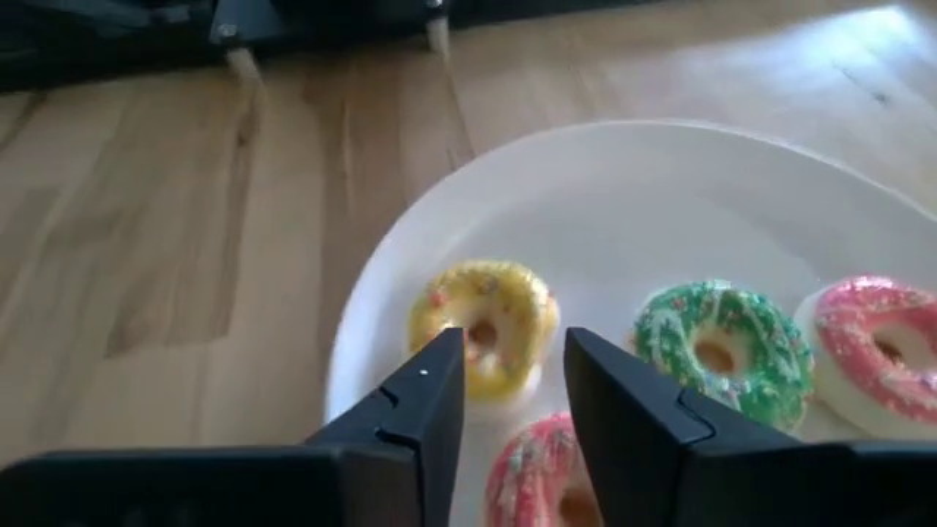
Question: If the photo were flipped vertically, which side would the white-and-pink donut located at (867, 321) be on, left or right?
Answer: right

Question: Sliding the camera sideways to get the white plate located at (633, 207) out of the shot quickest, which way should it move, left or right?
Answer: left

